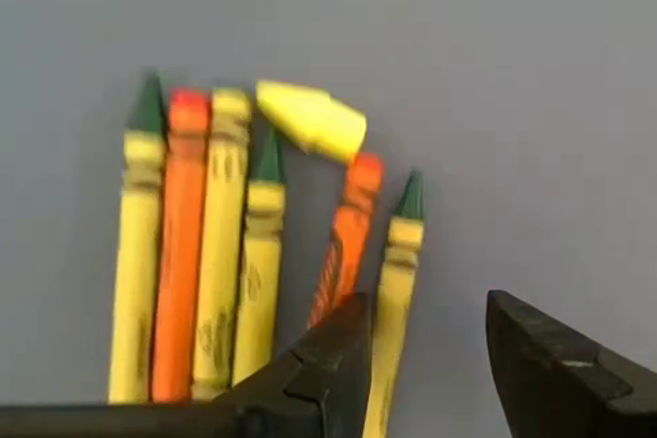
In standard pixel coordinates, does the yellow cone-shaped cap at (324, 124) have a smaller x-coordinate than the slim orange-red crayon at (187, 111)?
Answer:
No.
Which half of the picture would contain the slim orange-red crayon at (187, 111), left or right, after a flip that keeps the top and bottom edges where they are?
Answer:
Right.
